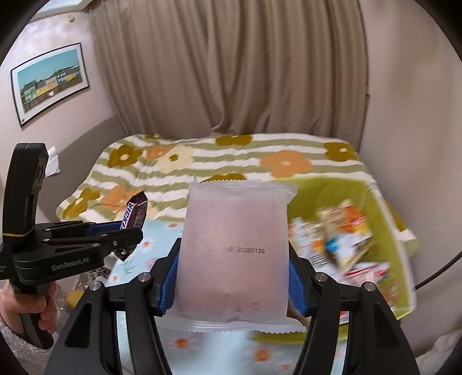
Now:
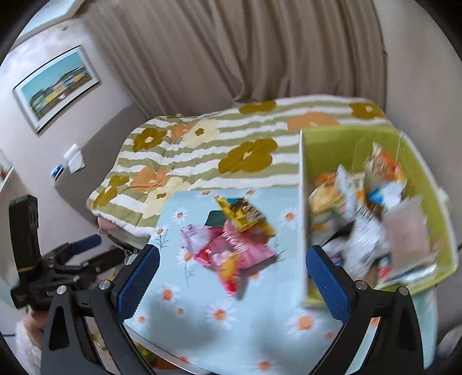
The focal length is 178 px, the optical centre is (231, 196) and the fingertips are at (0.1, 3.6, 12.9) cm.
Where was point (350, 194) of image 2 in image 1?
[307, 242]
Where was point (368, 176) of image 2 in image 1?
[326, 227]
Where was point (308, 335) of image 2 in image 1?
[266, 365]
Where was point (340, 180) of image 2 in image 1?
[296, 230]
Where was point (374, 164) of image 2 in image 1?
[330, 213]
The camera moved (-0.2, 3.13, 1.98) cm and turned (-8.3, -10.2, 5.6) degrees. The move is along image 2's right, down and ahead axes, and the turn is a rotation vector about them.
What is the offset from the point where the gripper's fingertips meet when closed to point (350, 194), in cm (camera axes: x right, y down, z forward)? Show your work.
Match in image 1: (307, 242)
Lens distortion: too large to triangulate
Depth ≈ 20.0 cm
Right of the camera ≈ 16.0 cm
Down from the camera ≈ -0.3 cm
From the fingertips = (right, down, depth) − fingertips = (16.0, -0.3, 20.0) − (0.1, 3.6, 12.9) = (15.9, -3.9, 7.1) cm
Is that point where the fingertips would close? no
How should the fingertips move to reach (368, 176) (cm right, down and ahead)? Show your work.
Match in image 1: (326, 227)
Lens distortion: too large to triangulate
Depth ≈ 22.3 cm
Right of the camera ≈ 22.0 cm
Down from the camera ≈ -3.2 cm
From the fingertips = (right, down, depth) − fingertips = (22.0, -3.2, 22.3) − (0.1, 3.6, 12.9) = (21.9, -6.8, 9.4) cm
Is that point where the fingertips would close? no
